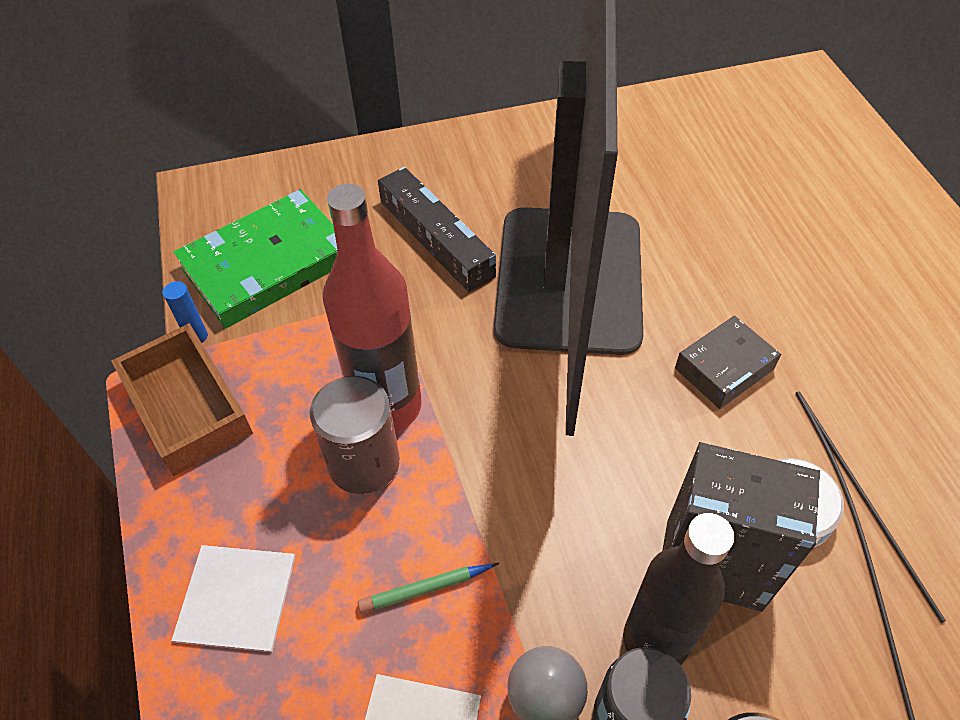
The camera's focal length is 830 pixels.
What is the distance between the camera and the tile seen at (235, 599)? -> About 76.4 centimetres
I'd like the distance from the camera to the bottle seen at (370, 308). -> About 71.3 centimetres
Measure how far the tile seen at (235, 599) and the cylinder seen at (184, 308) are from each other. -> About 32.1 centimetres
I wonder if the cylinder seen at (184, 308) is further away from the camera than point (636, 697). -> Yes
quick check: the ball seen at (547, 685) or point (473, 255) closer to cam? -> The ball seen at (547, 685)
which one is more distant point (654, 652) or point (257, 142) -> Point (257, 142)
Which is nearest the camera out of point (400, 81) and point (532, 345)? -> Point (532, 345)
